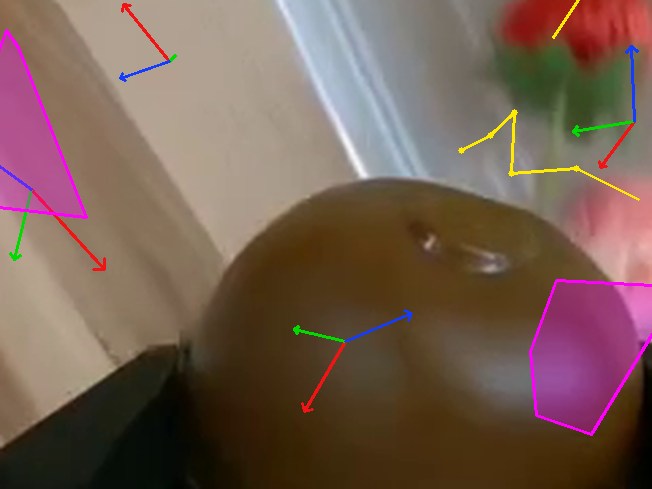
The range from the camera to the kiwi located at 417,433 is 0.08 m.
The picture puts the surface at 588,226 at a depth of 0.20 m.
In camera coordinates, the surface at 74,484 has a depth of 0.07 m.
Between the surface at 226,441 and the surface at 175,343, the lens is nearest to the surface at 226,441.
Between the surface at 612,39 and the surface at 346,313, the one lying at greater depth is the surface at 612,39.
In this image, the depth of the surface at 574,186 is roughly 0.21 m.
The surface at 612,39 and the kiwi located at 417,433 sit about 0.11 m from each other.
